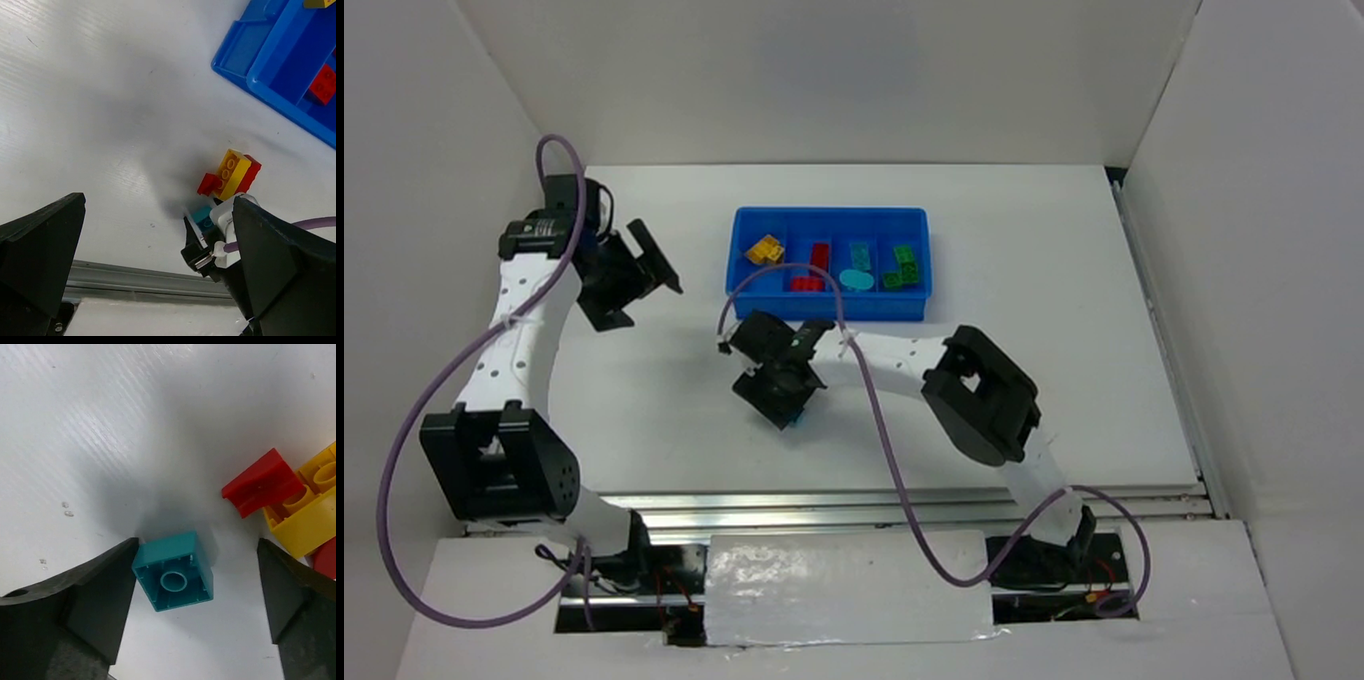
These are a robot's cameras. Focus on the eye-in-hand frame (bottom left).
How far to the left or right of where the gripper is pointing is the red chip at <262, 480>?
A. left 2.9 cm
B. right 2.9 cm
B. right 2.9 cm
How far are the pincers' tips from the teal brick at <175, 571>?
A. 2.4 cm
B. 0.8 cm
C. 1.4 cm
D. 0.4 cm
A. 2.4 cm
